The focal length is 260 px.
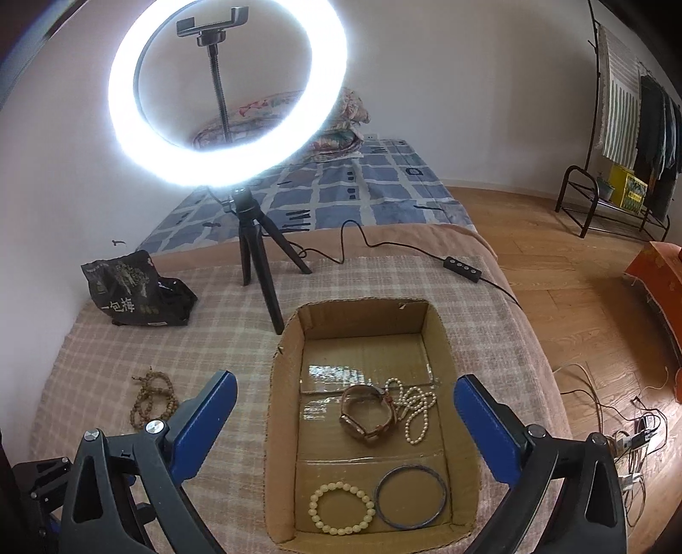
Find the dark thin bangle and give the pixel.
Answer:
(411, 497)

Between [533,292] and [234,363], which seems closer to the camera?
[234,363]

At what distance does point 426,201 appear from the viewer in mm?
659

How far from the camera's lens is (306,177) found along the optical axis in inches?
33.89

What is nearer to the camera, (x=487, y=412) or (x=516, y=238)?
(x=487, y=412)

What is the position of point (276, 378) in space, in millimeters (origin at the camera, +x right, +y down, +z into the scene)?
(-66, 82, 246)

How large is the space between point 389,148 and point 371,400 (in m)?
1.212

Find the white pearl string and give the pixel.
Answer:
(416, 407)

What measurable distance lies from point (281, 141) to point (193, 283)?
0.352 metres

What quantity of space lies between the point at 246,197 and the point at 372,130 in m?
1.327

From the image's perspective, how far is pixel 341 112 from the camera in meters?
0.804

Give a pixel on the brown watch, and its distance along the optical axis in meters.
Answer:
(369, 416), 0.263 meters

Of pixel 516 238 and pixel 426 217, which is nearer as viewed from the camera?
pixel 426 217

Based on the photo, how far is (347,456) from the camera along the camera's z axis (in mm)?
232

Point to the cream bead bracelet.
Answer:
(341, 507)

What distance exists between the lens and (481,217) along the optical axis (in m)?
1.202

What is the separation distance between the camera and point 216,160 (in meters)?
0.233

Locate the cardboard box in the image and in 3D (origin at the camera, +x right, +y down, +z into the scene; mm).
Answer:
(281,426), at (-59, 125, 226)

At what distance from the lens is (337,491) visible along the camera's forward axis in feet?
0.668

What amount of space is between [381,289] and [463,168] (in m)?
1.469

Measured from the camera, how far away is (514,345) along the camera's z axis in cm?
30.3

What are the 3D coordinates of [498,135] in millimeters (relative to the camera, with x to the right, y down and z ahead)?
(978, -1012, 1200)
